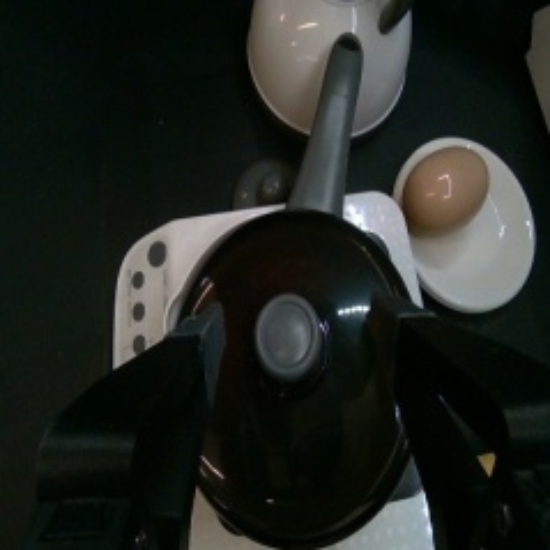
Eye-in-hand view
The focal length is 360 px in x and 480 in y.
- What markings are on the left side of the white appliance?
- A column of dark round dots
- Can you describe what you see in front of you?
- A dark pan with a lid and a grey handle sits on a white appliance, with a brown egg on a white dish to the right and a pale, shiny vessel behind, all on a dark surface.
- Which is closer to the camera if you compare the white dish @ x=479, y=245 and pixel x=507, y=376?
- Pixel x=507, y=376.
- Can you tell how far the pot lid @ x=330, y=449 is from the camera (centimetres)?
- 13.3 centimetres.
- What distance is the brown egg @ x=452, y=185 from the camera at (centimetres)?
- 24.5 centimetres.
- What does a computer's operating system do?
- It manages the computer's hardware and lets other programs run on it.
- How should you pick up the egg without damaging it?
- Gently, with a light grip
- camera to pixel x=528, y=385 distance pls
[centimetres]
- 7.6 centimetres.
